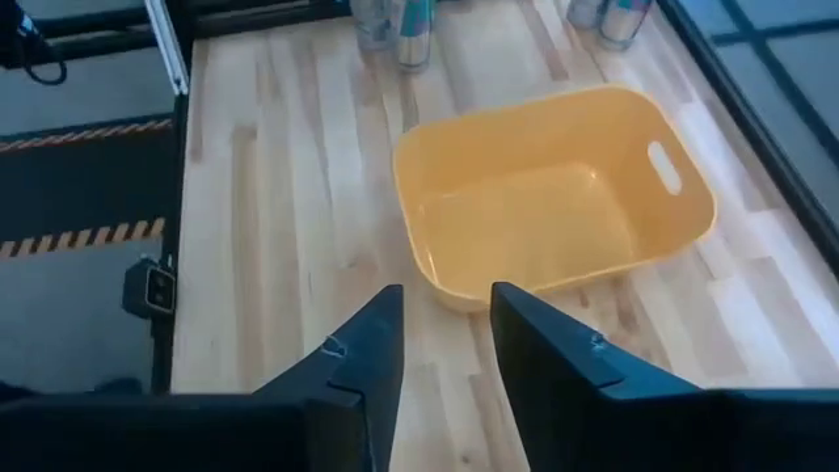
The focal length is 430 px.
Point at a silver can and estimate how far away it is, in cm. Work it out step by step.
Position in the image: (409, 39)
Edges: (396, 36), (430, 36)
Span in pixels = 430 − 396 = 34 px
Actual span ≈ 4.6 cm
Depth = focal length × actual span / span in pixels = 430 × 4.6 / 34 = 58.2 cm
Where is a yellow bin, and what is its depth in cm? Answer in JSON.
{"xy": [552, 188], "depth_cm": 51.7}
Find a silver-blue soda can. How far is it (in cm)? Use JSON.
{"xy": [616, 24], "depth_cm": 58.3}
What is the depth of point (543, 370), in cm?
7.5
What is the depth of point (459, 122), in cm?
43.5
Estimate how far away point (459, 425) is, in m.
0.413
